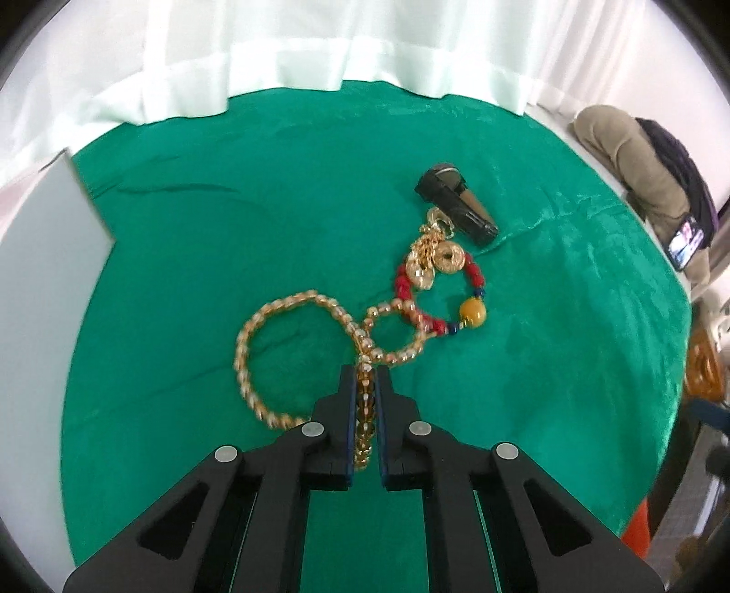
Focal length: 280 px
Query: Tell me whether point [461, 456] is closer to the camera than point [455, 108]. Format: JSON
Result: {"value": true}
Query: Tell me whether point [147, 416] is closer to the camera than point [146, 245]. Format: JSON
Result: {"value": true}
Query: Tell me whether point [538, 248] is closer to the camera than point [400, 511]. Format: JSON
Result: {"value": false}
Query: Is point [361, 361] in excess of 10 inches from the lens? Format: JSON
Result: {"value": false}
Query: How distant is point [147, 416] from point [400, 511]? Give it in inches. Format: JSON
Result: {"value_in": 5.7}
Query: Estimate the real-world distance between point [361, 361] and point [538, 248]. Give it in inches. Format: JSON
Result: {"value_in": 7.6}
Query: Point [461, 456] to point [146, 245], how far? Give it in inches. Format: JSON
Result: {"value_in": 9.1}
